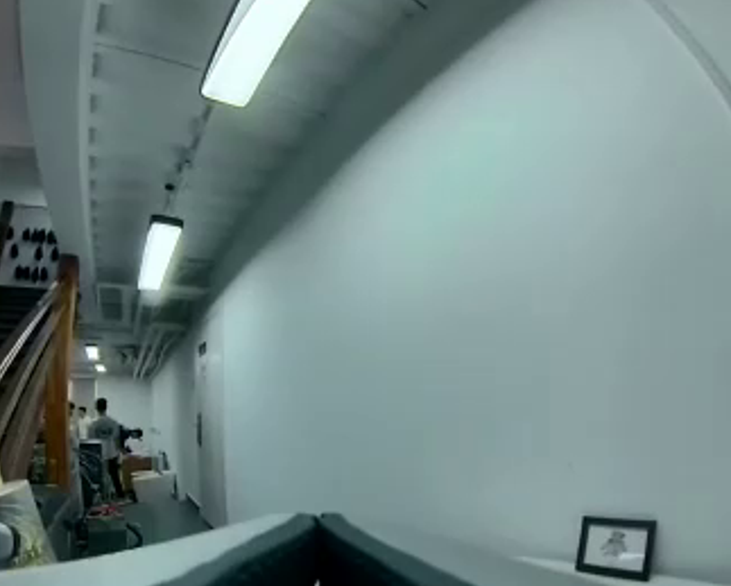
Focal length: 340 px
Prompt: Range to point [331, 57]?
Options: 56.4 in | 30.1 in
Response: 56.4 in

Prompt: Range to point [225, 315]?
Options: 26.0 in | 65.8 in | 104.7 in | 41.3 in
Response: 104.7 in

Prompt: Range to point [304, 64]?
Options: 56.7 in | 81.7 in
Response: 56.7 in

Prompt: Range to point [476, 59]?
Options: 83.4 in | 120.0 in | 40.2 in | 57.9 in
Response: 40.2 in

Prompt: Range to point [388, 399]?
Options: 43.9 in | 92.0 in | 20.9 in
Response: 43.9 in

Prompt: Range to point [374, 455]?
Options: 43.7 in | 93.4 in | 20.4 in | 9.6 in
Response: 43.7 in

